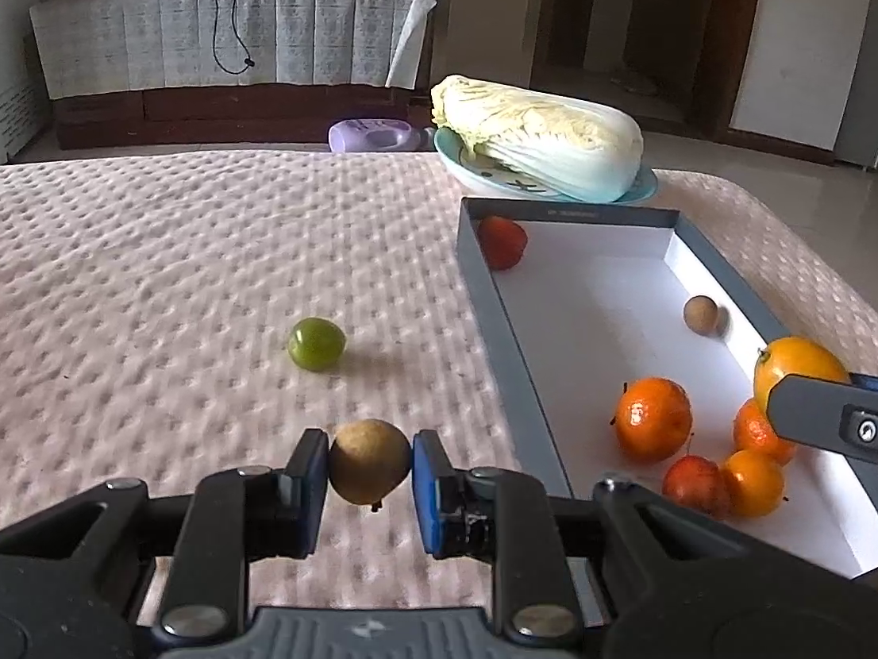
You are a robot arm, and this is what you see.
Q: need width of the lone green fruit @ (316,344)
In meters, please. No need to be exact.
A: About 0.03 m across.
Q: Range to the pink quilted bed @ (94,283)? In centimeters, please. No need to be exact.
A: The camera is 36 cm from the pink quilted bed @ (94,283).
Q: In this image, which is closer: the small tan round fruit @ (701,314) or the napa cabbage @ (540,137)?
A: The small tan round fruit, I think.
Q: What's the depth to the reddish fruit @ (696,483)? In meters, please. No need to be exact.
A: The reddish fruit @ (696,483) sits about 0.21 m away.
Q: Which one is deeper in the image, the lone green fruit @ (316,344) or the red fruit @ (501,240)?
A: The red fruit sits farther back.
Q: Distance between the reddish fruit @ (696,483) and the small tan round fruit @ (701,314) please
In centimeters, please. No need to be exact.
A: Approximately 16 cm.
